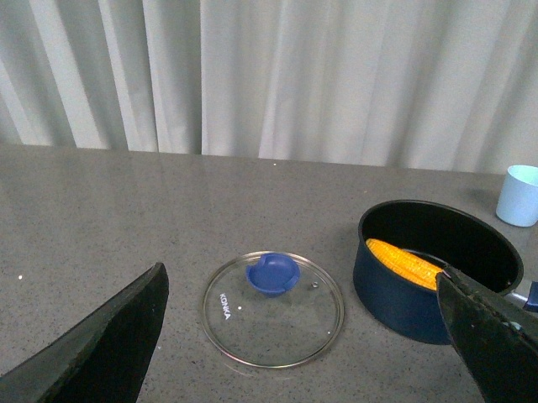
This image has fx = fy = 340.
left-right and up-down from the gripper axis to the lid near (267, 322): 9 mm left, 233 mm down
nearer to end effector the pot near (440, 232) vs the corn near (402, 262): the corn
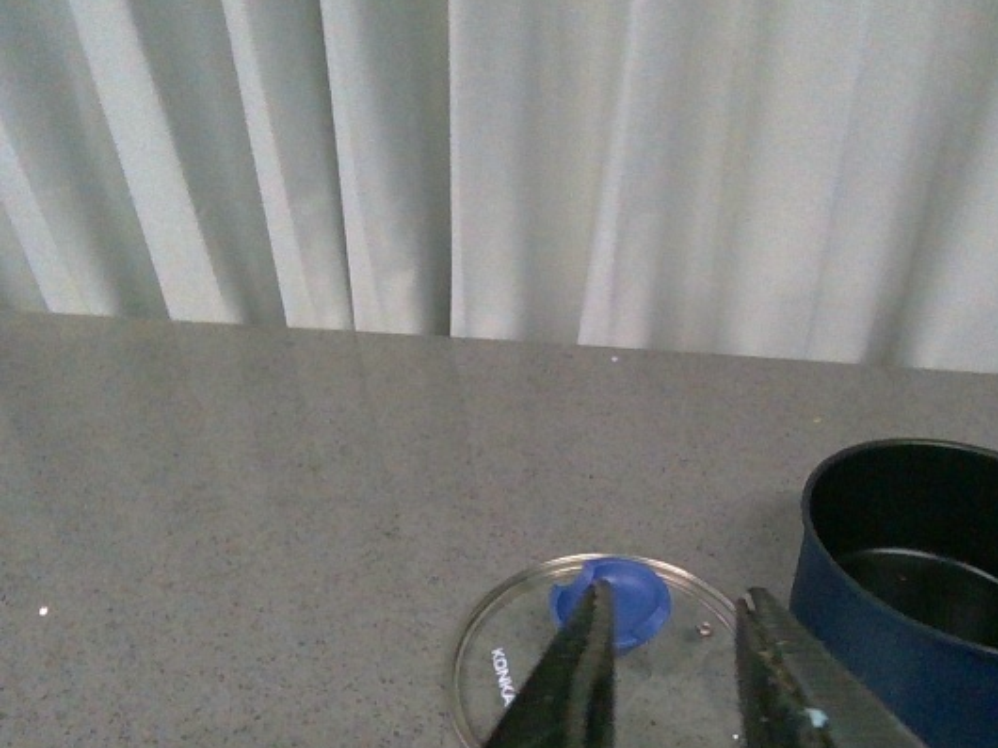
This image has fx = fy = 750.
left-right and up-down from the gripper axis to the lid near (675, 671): 31 mm right, 232 mm down
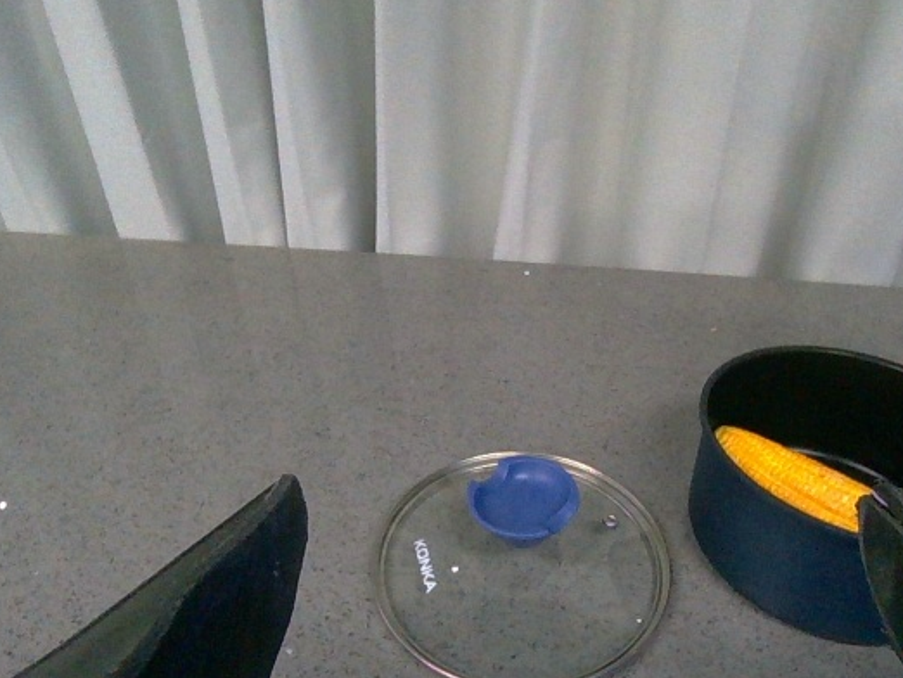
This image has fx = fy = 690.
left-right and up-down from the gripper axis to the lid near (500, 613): 15 mm left, 233 mm down
